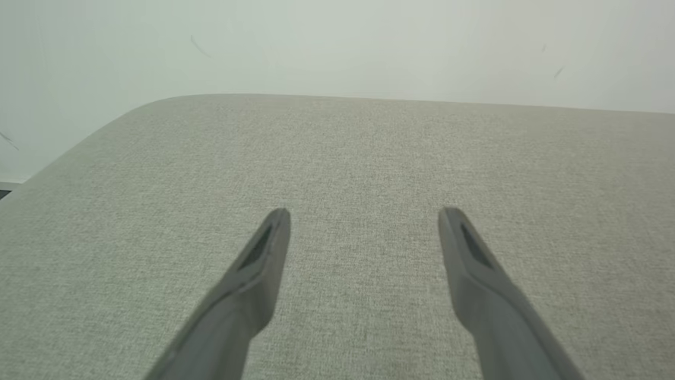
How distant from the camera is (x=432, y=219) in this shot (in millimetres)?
244

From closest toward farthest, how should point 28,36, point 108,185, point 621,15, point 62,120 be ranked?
point 108,185 → point 621,15 → point 28,36 → point 62,120

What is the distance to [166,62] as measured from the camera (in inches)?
25.66

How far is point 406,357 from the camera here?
173mm

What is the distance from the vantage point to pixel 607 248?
8.54 inches

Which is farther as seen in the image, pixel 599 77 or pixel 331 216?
pixel 599 77

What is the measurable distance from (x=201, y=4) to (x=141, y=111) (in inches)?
9.70

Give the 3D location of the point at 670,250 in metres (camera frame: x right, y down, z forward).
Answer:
(0.211, 0.038, 0.214)

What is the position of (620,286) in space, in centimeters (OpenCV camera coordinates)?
(16.2, 5.5, 19.4)

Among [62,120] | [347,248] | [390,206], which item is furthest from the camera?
[62,120]

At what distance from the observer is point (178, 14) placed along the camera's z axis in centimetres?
61.1

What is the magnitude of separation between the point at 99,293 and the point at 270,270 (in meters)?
0.176

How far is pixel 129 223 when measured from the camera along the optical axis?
0.261 m

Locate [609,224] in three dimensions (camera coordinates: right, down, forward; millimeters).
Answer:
(184, 23, 234)

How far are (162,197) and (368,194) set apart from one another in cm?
15.4

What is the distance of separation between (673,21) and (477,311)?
705mm

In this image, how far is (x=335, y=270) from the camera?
8.46 inches

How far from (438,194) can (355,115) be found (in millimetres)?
164

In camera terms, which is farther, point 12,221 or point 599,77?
point 599,77

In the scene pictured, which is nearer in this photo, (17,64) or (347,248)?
(347,248)

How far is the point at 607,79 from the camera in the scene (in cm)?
57.3

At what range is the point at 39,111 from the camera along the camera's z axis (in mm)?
723

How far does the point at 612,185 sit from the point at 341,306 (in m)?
0.233
